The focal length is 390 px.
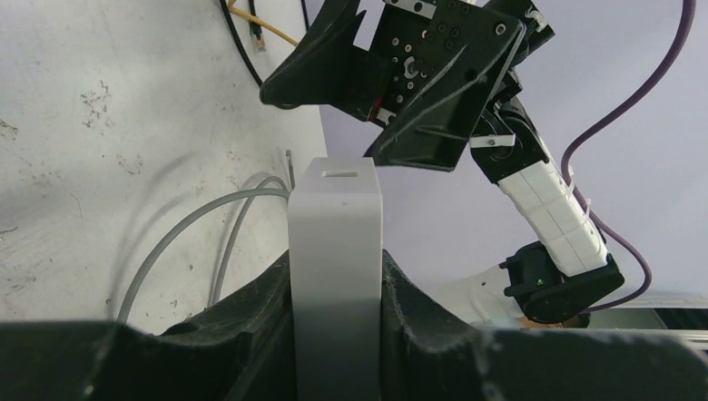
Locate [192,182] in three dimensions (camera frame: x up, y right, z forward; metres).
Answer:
(0.017, -0.154, 0.376)

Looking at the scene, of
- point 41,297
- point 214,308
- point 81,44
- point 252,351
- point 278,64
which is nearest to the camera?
point 252,351

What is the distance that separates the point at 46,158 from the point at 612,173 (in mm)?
909

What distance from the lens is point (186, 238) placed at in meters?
0.361

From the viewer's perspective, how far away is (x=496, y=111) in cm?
34.4

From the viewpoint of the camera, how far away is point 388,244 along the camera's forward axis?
0.928 m

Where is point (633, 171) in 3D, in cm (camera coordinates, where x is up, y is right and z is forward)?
(6.0, 56.6, 78.9)

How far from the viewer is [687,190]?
0.794 meters

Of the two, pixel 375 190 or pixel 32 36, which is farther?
pixel 32 36

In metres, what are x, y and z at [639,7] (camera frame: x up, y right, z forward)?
(0.327, 0.484, 0.665)

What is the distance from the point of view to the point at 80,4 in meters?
0.268

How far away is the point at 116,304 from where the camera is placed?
0.280 m

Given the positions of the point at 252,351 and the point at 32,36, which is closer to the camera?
the point at 252,351

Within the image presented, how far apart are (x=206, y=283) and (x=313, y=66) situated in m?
0.239

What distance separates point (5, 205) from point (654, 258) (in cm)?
109.2

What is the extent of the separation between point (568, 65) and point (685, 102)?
23.2 centimetres

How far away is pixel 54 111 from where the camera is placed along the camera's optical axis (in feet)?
0.804

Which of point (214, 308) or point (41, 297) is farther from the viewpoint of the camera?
point (41, 297)

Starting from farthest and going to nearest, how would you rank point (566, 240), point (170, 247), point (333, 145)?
point (333, 145) > point (566, 240) > point (170, 247)

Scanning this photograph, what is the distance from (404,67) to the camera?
0.966ft

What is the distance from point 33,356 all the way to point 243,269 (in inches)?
17.47

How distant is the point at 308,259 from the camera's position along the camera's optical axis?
94 mm

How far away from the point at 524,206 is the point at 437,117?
0.715 ft
